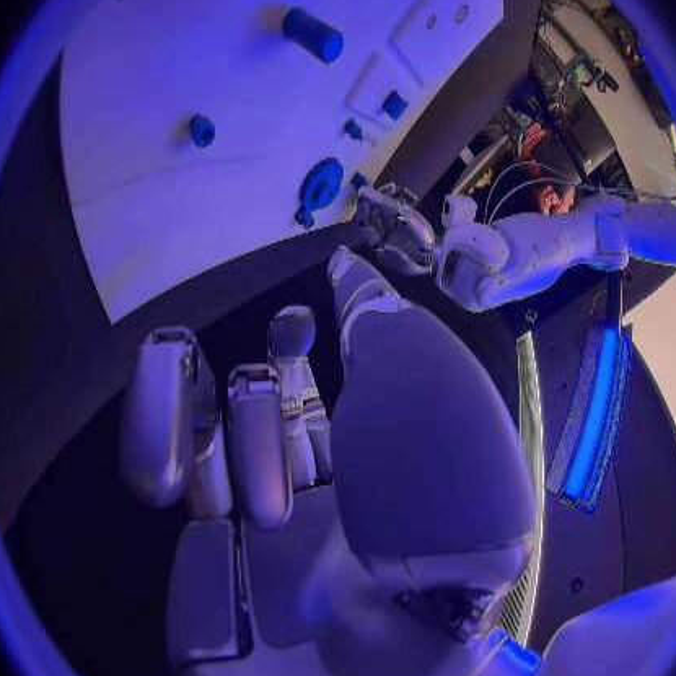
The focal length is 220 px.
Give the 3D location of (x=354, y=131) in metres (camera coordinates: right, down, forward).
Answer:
(0.015, -0.178, 0.198)

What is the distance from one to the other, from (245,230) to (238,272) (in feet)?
0.215

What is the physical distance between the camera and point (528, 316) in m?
1.988

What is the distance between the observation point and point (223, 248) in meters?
0.211

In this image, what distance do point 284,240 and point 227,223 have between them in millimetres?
117

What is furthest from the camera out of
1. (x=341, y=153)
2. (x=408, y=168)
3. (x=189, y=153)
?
(x=408, y=168)

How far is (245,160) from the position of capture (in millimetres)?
148

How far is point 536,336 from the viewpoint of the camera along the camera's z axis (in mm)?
1839

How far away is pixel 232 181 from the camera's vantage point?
0.155m

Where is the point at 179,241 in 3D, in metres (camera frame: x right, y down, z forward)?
(-0.135, -0.067, 0.155)

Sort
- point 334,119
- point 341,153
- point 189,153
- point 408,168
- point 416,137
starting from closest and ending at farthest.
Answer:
point 189,153 → point 334,119 → point 341,153 → point 416,137 → point 408,168

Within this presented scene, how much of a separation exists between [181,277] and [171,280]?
1.1 centimetres

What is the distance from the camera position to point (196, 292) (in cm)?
22.4

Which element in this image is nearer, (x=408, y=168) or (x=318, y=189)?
(x=318, y=189)

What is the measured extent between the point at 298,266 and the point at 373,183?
186 mm

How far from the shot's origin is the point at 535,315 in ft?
6.339

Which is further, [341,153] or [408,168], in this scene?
[408,168]

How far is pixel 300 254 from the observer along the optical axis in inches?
14.94

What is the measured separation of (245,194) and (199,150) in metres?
0.069

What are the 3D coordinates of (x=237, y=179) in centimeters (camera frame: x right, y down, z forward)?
(-8.5, -10.7, 15.8)

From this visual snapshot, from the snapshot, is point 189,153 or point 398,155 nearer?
point 189,153

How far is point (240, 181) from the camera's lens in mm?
162

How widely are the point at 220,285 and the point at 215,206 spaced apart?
114 millimetres
